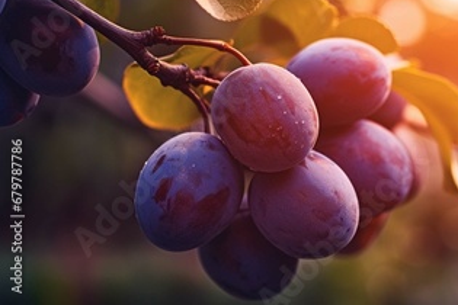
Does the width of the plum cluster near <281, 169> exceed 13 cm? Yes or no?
no
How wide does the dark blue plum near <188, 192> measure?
3.7 cm
